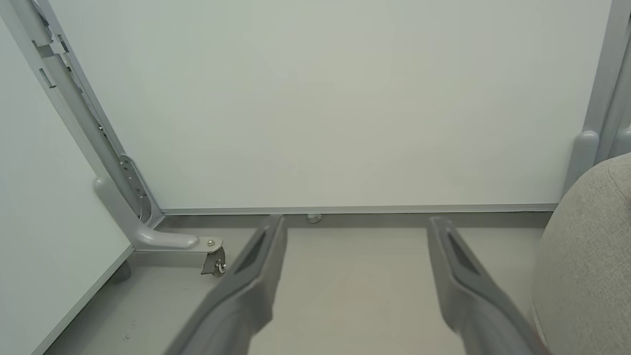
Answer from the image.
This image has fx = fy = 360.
Measured in 3D, the distance from the spot at pixel (623, 71) to the spot at pixel (587, 217) is 32.8 centimetres.
The estimated distance from the spot at pixel (574, 44) to the spot at pixel (206, 70) is 58.8 centimetres.
Seen from the camera, the spot at pixel (346, 353) lies at a depth of 52.8 centimetres.
From the spot at pixel (346, 353) to the spot at pixel (434, 329) it is 14.4 centimetres.
The distance from the camera to the spot at pixel (2, 33) is 54.9 centimetres.
